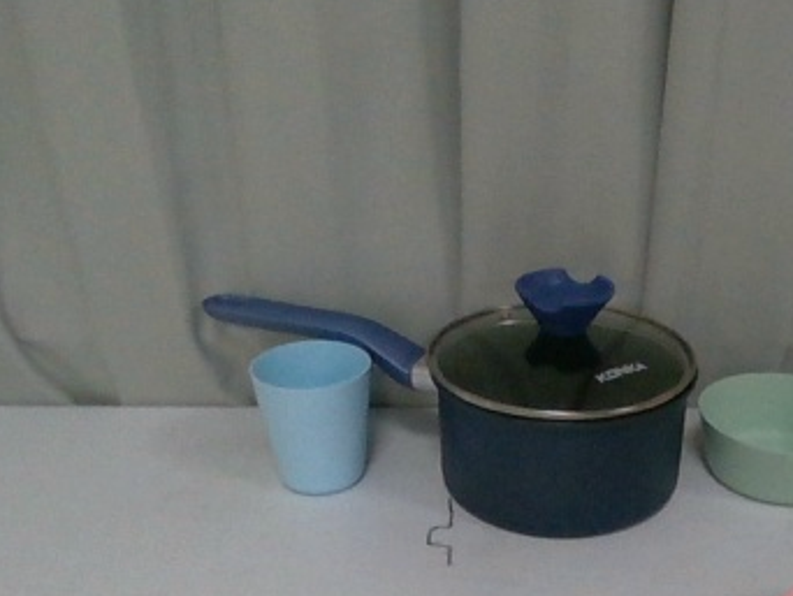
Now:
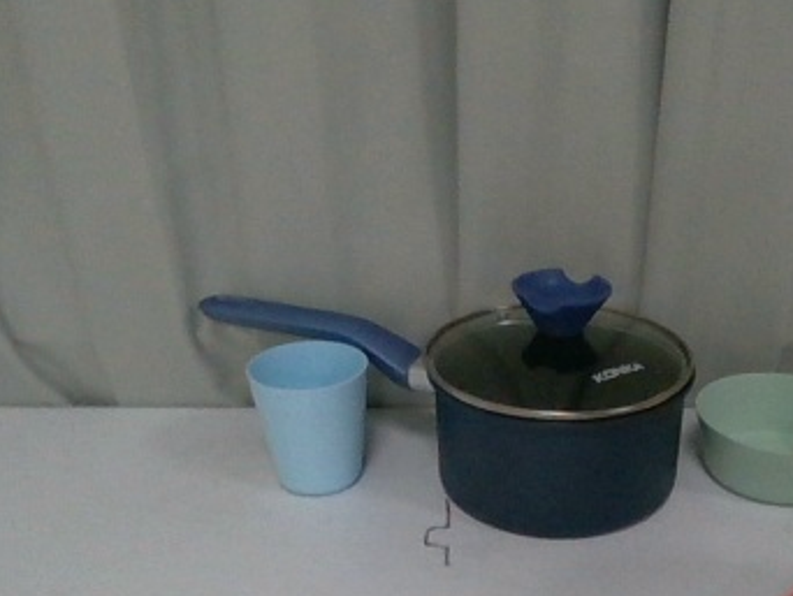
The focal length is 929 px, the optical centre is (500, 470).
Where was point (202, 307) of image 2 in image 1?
[206, 306]
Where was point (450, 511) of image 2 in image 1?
[453, 510]
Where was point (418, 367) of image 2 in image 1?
[421, 367]
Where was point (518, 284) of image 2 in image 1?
[520, 283]
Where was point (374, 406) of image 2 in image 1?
[377, 406]
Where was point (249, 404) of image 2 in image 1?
[252, 403]
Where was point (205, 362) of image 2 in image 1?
[208, 362]
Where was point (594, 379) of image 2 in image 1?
[597, 379]
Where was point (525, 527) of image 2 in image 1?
[527, 527]
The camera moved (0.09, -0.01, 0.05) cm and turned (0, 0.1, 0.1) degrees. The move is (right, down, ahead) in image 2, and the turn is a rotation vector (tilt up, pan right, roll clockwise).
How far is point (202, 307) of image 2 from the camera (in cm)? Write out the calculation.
Match in image 1: (206, 306)
Lens distortion: small
Corrected for the turn = (206, 306) rotated by (0, -0.1, -0.1) degrees = (204, 306)
Parallax in x = 204 - 202 = 2 px, too small to triangulate
Depth ≈ 64.2 cm
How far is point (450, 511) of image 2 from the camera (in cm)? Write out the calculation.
Match in image 1: (453, 510)
Lens distortion: small
Corrected for the turn = (453, 510) rotated by (0, -0.1, -0.1) degrees = (451, 510)
Parallax in x = 451 - 450 = 1 px, too small to triangulate
Depth ≈ 59.5 cm
